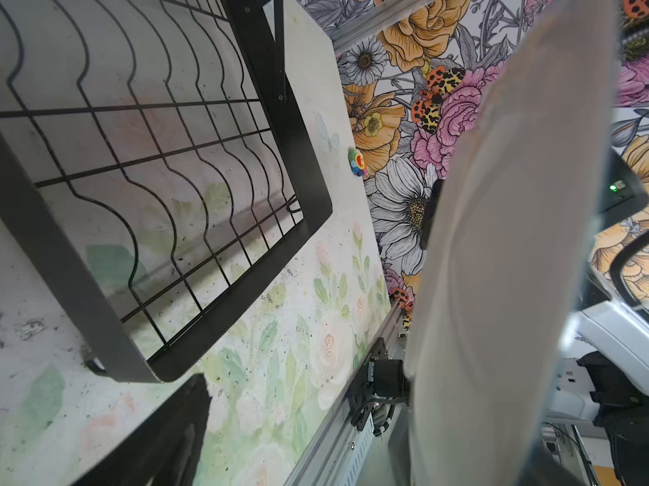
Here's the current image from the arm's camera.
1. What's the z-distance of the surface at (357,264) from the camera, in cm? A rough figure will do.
61 cm.
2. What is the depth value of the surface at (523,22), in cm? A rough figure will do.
59 cm.
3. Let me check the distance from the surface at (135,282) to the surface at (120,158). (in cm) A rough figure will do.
9 cm.
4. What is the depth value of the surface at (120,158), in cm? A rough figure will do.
21 cm.
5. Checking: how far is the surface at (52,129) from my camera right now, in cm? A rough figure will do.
18 cm.
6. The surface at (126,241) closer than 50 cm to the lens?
Yep.
